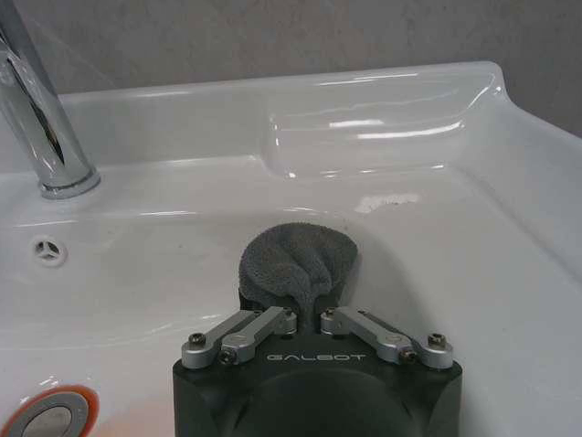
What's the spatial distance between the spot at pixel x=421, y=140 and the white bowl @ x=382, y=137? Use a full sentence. In the real scene, the spot at pixel x=421, y=140 and the white bowl @ x=382, y=137 are separated by 1.5 inches, point to point.
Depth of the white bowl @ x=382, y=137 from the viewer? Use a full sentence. By my estimate, the white bowl @ x=382, y=137 is 13.0 inches from the camera.
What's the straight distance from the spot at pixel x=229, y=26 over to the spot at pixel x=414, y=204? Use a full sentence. As the crow flies, the spot at pixel x=229, y=26 to the spot at pixel x=414, y=204 is 9.0 inches.
